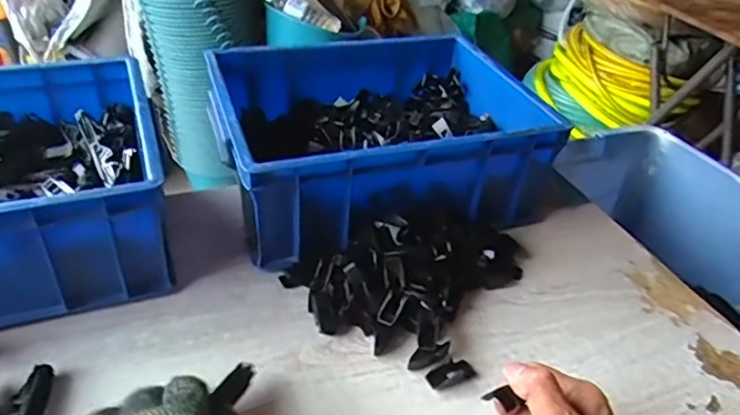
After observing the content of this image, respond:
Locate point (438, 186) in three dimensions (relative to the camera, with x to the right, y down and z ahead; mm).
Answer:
(69, -21, 573)

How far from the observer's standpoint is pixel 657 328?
0.54 meters

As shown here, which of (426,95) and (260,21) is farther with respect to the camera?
(260,21)

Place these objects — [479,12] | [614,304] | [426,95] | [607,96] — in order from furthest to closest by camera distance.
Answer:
[479,12] > [607,96] > [426,95] > [614,304]

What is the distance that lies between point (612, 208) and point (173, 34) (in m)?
1.17

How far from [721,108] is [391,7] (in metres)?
1.18

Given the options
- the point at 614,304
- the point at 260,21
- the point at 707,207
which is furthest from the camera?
the point at 260,21

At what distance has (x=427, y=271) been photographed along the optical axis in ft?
1.76

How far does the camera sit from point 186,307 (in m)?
0.52

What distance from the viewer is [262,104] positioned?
0.71 meters

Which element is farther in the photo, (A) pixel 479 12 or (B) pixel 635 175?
(A) pixel 479 12

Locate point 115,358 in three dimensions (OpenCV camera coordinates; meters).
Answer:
(-0.211, 0.125, 0.476)

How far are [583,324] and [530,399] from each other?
0.20 metres

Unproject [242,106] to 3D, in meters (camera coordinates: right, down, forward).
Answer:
(-0.156, -0.125, 0.708)

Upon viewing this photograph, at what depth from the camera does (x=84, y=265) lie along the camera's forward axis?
48.2cm

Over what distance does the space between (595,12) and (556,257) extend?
1.56 m

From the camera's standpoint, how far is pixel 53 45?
1.60m

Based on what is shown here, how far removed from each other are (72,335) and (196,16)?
45.47 inches

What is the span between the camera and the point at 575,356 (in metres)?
0.51

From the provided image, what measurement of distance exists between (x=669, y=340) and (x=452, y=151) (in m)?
0.27

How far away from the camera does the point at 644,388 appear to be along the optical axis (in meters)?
0.49

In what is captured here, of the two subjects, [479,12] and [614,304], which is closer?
[614,304]

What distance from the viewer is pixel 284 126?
2.415 ft
